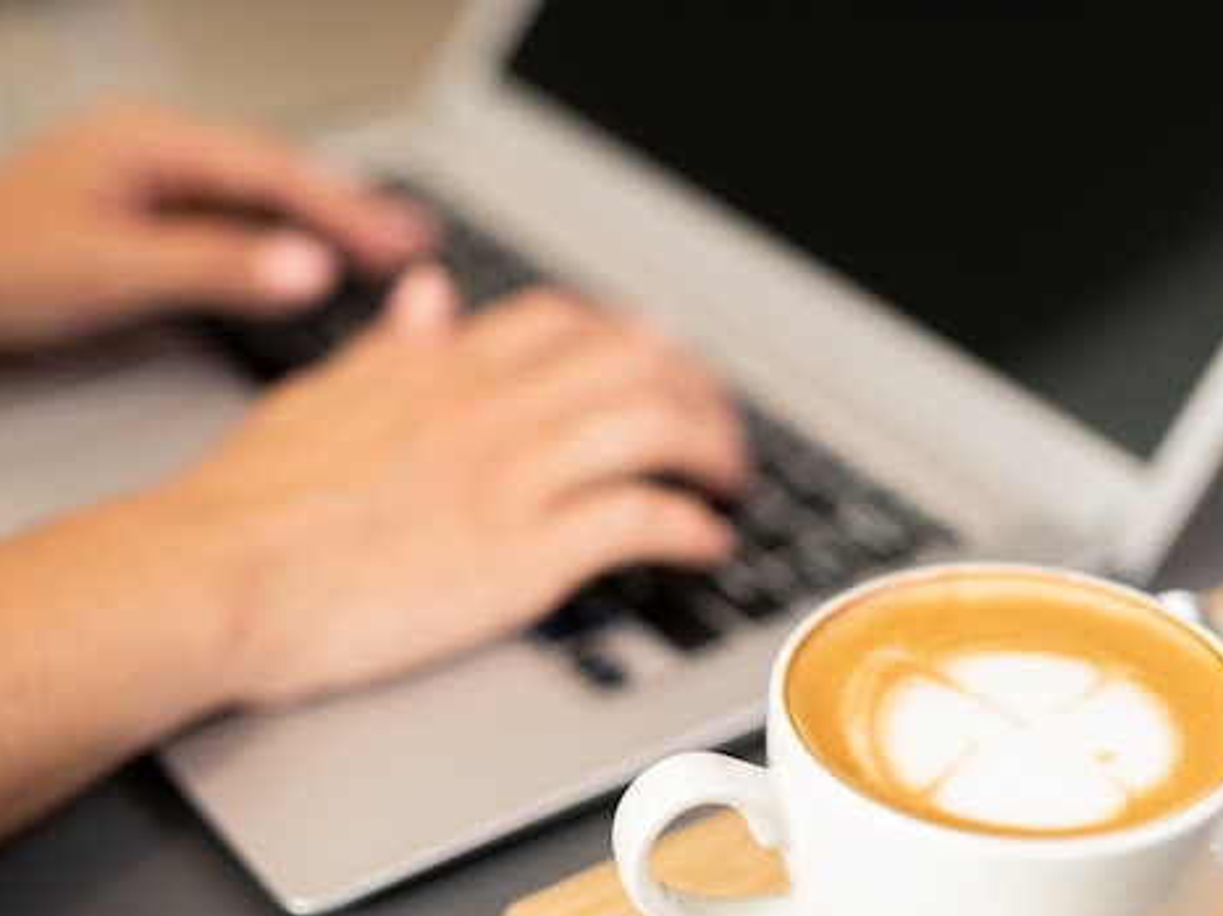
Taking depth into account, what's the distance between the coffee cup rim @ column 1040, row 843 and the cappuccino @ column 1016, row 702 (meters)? 0.049
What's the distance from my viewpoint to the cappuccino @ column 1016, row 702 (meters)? 0.631
